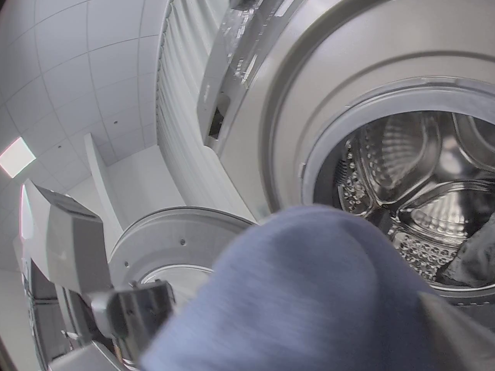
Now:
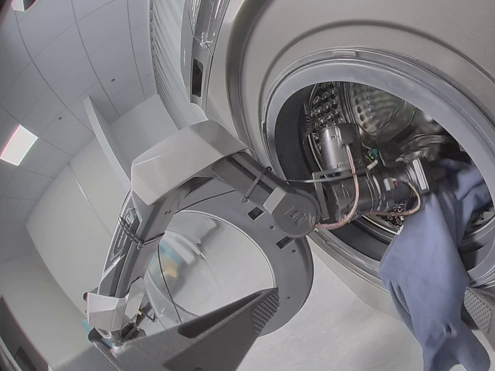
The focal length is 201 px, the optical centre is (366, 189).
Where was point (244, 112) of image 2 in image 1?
[272, 155]
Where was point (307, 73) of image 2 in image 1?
[385, 102]
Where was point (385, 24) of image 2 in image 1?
[482, 55]
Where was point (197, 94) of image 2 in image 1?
[215, 135]
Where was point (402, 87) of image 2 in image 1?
out of view
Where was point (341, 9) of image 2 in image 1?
[434, 38]
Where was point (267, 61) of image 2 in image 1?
[323, 93]
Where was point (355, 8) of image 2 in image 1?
[452, 38]
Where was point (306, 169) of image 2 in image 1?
hidden
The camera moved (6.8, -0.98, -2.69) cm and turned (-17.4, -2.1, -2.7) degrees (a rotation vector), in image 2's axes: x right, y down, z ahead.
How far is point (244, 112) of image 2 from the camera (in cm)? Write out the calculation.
In image 1: (272, 155)
Lens distortion: too large to triangulate
Depth by eye ≈ 24.7 cm
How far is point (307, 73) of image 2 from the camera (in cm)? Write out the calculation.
In image 1: (385, 102)
Lens distortion: too large to triangulate
Depth by eye ≈ 14.0 cm
